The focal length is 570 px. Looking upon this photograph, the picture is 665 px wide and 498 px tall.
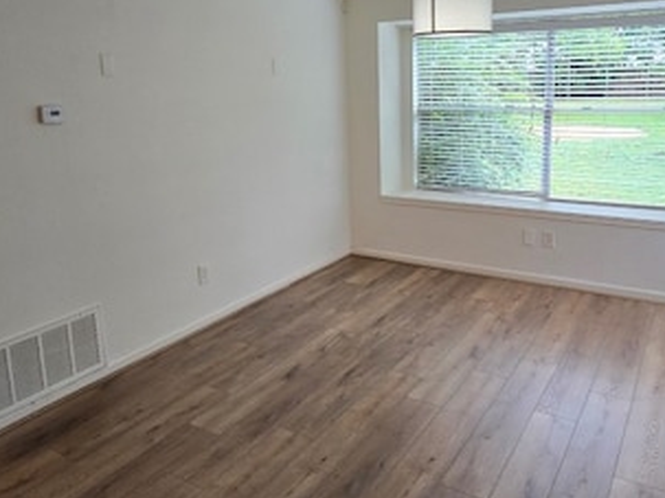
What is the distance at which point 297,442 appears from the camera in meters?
2.75

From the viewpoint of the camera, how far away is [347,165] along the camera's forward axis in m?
5.17

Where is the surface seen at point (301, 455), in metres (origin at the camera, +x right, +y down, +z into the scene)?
(-0.12, 0.89, 2.66)

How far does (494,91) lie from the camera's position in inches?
179

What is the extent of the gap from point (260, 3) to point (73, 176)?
5.93 ft

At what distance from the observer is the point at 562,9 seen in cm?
383

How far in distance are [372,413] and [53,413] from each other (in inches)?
62.9

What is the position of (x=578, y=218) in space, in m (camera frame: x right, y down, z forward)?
(1.86, -0.25, 4.16)

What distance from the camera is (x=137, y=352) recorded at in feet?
11.8

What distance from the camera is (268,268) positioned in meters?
4.48

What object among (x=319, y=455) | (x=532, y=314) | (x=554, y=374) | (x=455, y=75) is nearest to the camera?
(x=319, y=455)

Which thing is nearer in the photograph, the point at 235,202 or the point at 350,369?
the point at 350,369

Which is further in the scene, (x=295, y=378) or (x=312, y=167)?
(x=312, y=167)

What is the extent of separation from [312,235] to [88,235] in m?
2.04

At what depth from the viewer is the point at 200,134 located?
12.2 ft

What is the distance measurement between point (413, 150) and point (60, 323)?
3.22 meters

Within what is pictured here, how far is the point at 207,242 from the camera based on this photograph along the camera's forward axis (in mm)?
3914

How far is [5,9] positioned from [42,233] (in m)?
1.07

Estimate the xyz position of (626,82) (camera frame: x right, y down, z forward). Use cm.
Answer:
(218, -124, 395)

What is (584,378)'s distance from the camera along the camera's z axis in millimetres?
3110

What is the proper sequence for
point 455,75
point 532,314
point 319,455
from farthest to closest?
point 455,75 → point 532,314 → point 319,455

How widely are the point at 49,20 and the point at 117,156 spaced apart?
30.2 inches

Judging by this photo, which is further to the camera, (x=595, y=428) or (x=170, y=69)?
(x=170, y=69)
